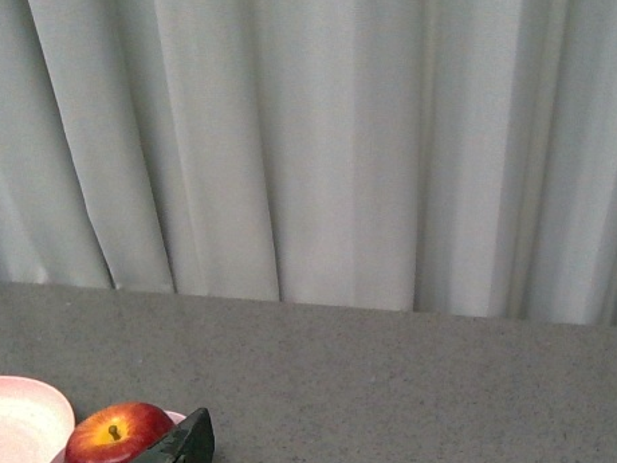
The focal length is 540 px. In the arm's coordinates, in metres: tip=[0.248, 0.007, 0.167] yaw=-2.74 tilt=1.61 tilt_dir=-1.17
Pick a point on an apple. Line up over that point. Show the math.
Apple: pixel (122, 430)
Spot straight below the gripper: below the image
Offset right in the image ~ -0.195 m
Offset up in the image ~ 0.219 m
Image right, in the arm's axes = (cos(yaw), sin(yaw)) = (cos(-2.74), sin(-2.74)) = (-0.920, -0.391)
Image up, in the arm's axes = (-sin(yaw), cos(yaw)) = (0.391, -0.920)
Move = offset right * image right + offset up * image up = -0.195 * (-0.920, -0.391) + 0.219 * (0.391, -0.920) = (0.265, -0.125) m
Target = tip + move = (0.248, 0.007) + (0.265, -0.125) = (0.513, -0.118) m
Distance to move = sqrt(0.265**2 + (-0.125)**2) = 0.293 m
Lined up before moving (within 0.02 m)? 0.293 >= 0.02, so no
